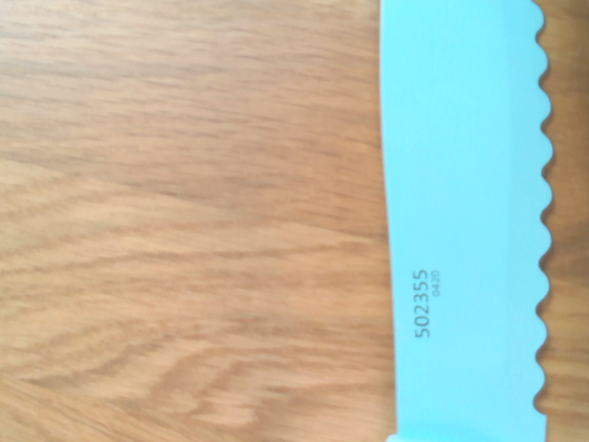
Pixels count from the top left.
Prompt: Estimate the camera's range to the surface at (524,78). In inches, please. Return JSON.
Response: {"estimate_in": 5.3}

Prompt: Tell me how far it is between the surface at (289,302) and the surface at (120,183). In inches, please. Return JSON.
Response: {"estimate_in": 1.8}

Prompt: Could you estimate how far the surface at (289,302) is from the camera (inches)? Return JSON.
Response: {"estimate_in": 5.4}

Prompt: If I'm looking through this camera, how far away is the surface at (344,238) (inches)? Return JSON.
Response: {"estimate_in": 5.4}

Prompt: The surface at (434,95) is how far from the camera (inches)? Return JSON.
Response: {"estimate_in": 5.3}

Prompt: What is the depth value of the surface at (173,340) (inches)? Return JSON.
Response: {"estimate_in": 5.4}

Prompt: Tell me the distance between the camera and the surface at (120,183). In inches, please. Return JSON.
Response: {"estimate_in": 5.4}

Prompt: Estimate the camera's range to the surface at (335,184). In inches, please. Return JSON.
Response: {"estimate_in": 5.4}

